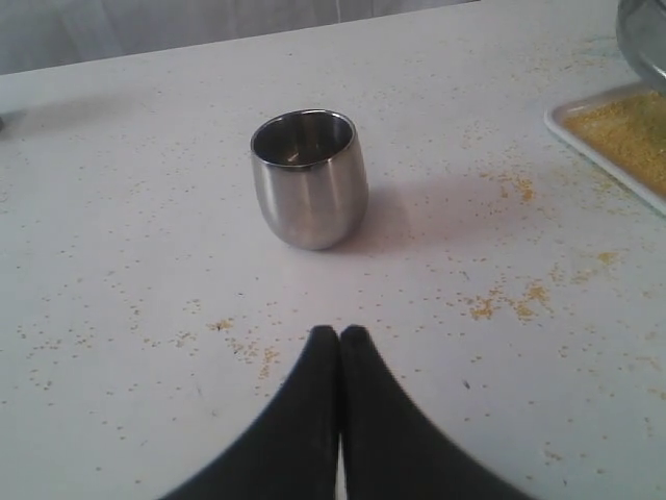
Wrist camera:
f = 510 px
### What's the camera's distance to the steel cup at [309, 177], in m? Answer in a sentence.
The steel cup at [309, 177] sits about 0.304m away.

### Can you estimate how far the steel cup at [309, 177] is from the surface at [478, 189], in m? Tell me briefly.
Somewhere around 0.146m.

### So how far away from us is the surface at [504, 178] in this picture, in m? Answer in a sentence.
The surface at [504, 178] sits about 0.388m away.

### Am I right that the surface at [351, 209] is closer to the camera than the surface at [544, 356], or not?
no

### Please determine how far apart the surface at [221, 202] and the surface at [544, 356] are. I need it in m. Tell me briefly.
~0.256m

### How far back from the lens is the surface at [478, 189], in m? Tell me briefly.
Depth: 0.383m.

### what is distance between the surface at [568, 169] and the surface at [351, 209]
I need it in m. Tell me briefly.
Roughly 0.177m.

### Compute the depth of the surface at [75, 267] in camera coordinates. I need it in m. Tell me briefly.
0.370m, roughly.

